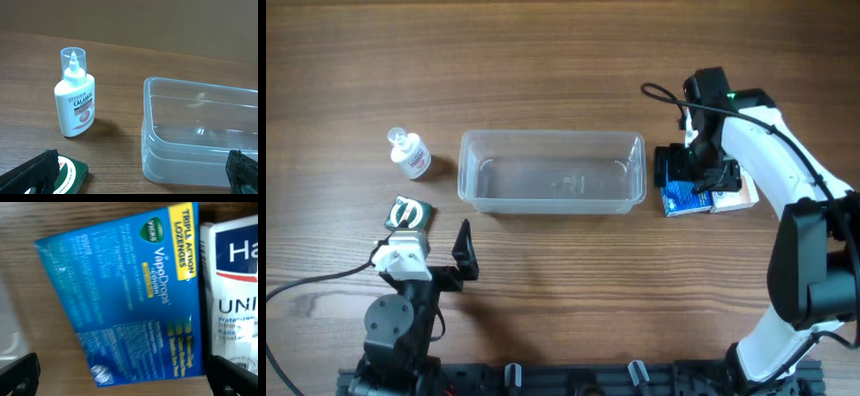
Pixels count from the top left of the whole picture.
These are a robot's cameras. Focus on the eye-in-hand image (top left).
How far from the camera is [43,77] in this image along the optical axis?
40.6 cm

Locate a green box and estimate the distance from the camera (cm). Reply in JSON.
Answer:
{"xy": [71, 175], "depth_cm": 21.5}

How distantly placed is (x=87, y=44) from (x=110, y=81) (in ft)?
0.695

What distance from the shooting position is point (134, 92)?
1.310ft

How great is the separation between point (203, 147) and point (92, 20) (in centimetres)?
50.1

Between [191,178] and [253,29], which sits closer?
[191,178]

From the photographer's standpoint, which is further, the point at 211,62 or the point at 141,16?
the point at 211,62

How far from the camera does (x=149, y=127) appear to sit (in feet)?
0.629

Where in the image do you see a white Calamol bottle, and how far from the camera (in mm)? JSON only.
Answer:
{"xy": [75, 100], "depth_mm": 243}

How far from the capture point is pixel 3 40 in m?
0.522

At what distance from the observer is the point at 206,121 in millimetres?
310

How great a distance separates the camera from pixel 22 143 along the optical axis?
0.897ft

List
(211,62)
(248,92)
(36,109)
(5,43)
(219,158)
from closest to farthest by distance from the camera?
(219,158) → (248,92) → (36,109) → (5,43) → (211,62)

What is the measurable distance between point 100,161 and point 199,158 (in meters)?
0.142

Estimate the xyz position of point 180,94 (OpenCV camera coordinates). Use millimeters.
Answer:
(82, -4, 270)

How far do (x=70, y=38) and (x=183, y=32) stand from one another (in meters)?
0.368

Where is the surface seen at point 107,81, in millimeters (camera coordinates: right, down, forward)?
(-49, -37, 422)

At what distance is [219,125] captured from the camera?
1.050 ft

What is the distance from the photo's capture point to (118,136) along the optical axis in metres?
0.300
